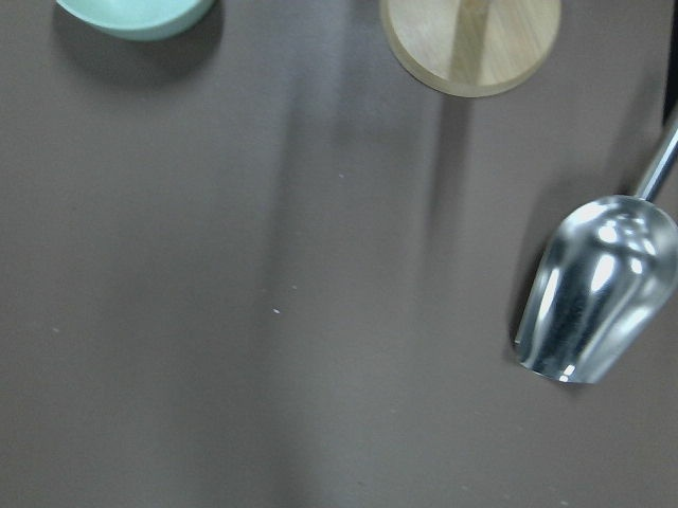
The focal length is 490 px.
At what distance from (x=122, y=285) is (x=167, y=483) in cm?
15.4

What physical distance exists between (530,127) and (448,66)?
82 millimetres

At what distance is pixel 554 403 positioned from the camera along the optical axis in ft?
1.276

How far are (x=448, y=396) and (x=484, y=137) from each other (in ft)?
0.682

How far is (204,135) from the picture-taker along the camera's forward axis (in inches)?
15.05

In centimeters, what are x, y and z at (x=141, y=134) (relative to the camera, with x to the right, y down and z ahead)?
(-15.4, -9.1, 38.0)

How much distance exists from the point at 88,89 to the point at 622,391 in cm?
48.5

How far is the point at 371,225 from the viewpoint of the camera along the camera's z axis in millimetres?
385

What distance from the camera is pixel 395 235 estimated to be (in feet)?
1.265

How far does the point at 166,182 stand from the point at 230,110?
0.075 meters

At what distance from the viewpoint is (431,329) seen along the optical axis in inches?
15.17

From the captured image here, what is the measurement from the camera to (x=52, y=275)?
14.67 inches

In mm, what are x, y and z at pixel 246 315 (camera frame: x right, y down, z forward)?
(-73, 49, 379)

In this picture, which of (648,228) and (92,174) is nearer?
(648,228)

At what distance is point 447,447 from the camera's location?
383 millimetres

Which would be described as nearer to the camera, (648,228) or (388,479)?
(648,228)

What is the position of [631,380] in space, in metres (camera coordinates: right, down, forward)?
(0.235, 0.103, 0.394)

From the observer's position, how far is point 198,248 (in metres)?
0.379

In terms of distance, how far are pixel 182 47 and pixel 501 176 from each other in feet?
0.893

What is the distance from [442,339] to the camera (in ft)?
1.265
